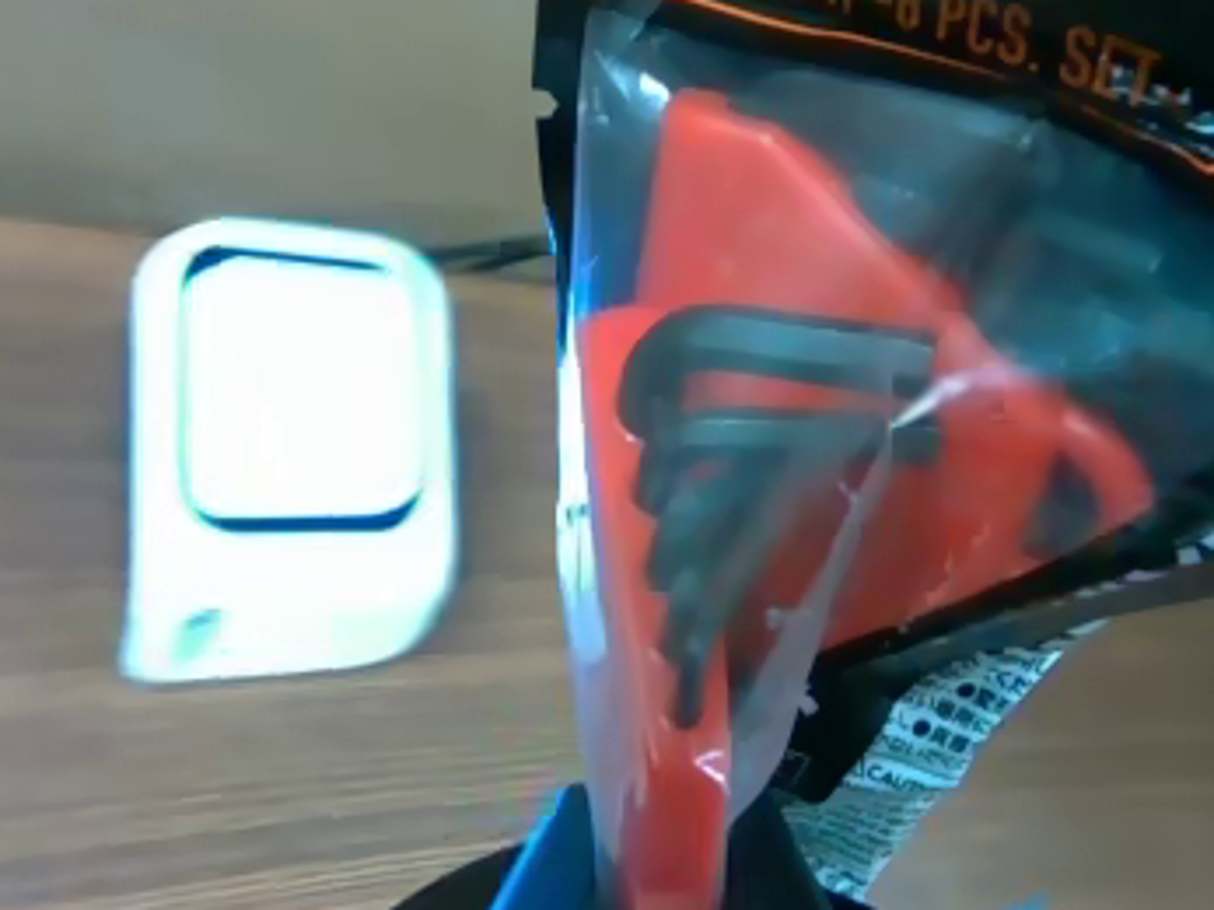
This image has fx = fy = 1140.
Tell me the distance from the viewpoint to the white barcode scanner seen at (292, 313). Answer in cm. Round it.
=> 34 cm.
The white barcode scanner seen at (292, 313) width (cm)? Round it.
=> 9 cm.
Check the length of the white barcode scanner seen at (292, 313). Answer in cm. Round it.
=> 14 cm.
